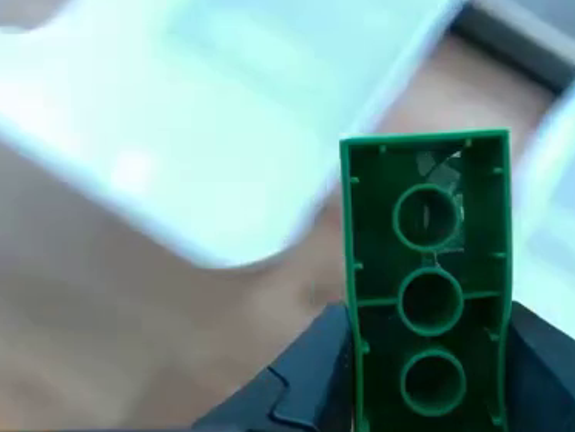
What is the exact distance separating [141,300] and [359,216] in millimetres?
195

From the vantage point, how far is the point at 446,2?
1.010 feet

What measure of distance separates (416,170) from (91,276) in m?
0.22

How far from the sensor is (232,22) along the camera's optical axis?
0.31 metres

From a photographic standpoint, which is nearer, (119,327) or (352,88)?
(119,327)

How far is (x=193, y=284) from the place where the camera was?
26.7 cm

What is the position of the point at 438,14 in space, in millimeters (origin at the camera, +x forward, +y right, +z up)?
(307, 95, 126)

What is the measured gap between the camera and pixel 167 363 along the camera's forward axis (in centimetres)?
25.7

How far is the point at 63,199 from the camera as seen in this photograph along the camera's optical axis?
11.02 inches

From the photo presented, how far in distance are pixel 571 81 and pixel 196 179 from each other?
0.23 meters

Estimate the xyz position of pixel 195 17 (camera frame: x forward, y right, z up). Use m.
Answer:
(0.309, -0.052, 0.115)

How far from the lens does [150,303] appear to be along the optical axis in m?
0.27

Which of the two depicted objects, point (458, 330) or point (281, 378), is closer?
point (281, 378)

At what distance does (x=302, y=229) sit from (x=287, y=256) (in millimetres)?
17

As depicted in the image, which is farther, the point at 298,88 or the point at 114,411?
the point at 298,88

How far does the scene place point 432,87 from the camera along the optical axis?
295 millimetres

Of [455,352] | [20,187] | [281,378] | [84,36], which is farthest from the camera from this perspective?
[20,187]

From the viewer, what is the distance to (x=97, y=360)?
0.26 m

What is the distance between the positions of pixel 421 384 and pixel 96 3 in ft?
0.84

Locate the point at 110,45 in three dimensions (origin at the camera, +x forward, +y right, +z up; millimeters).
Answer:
(297, -94, 93)

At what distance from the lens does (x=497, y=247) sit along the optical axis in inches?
3.45

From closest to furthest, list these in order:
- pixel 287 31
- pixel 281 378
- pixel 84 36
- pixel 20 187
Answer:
1. pixel 281 378
2. pixel 84 36
3. pixel 20 187
4. pixel 287 31

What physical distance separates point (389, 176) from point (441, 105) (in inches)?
8.62
